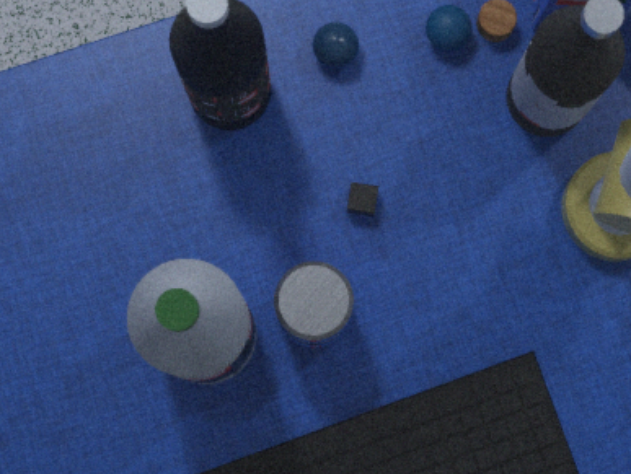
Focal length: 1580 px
- How far away from the viewer does the cylinder at (x=496, y=20) sit, in metres?
= 1.44
- Estimate the real-world distance between the cylinder at (x=496, y=20) and the bottle at (x=191, y=321). (Unit: metres)
= 0.48
- How far away does the bottle at (x=191, y=321) sit from the point where this was shot, in metres?
= 1.12
- From where this photo was taken, how far away is the point at (x=496, y=264), in metres?
= 1.44
- Is the point at (x=509, y=15) nearer than 3m to the camera or not? (Y/N)
= Y
- Depth estimate for the point at (x=204, y=271), please. (Unit: metres)
= 1.19
- What is the depth value of the point at (x=437, y=471), in metres?
= 1.40
